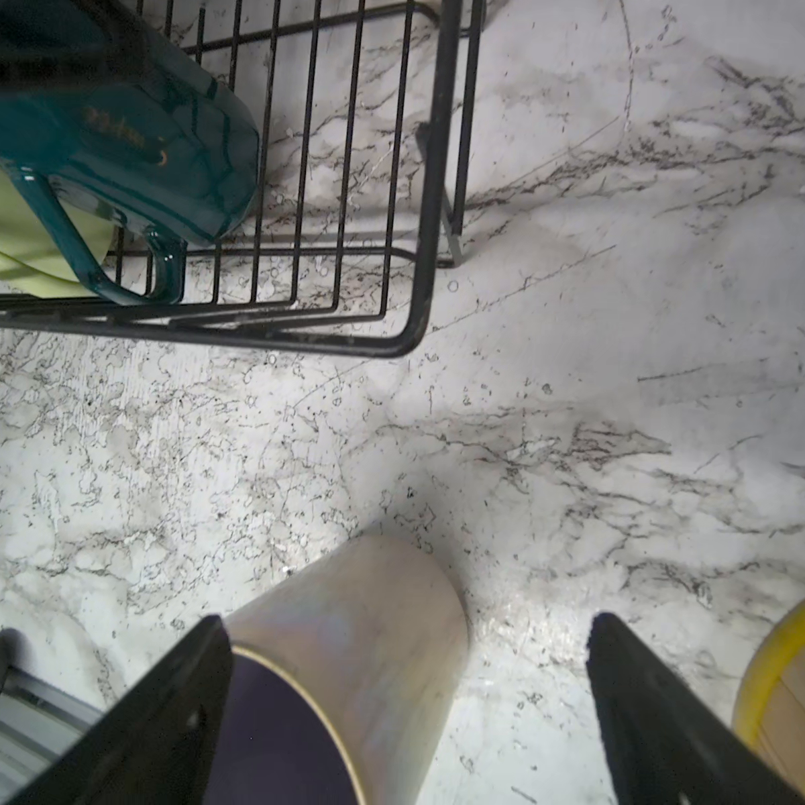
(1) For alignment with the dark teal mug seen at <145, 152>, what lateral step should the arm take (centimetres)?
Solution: Looks like 10.8 cm to the left.
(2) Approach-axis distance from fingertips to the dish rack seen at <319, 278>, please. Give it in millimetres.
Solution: Estimated 191 mm.
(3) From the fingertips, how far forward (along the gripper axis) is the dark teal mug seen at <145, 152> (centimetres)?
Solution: 14.0 cm or so.
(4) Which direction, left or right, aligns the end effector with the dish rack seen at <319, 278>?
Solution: Left, I think.
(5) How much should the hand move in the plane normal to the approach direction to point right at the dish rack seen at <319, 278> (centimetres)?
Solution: The gripper should go 5.2 cm to the left and 2.7 cm up.
